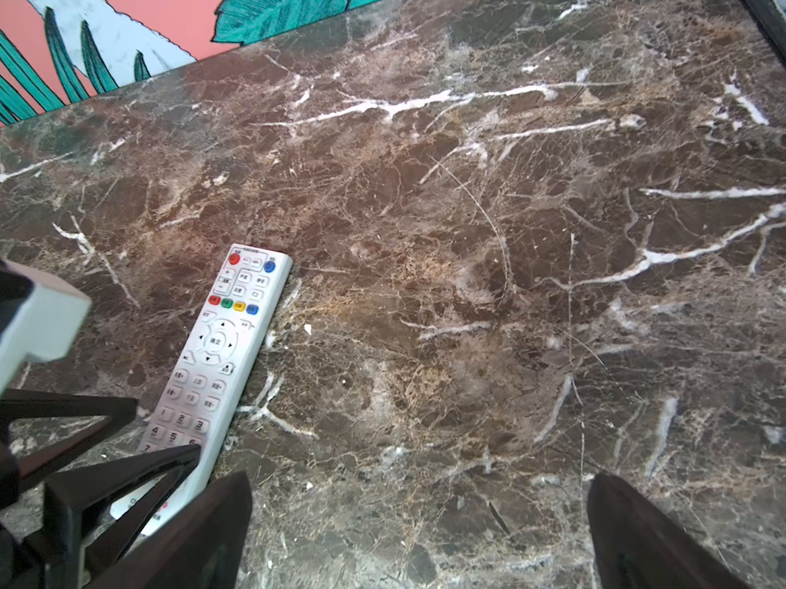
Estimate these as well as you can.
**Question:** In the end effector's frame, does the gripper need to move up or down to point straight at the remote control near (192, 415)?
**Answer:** down

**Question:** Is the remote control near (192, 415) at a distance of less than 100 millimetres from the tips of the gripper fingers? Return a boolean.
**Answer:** false

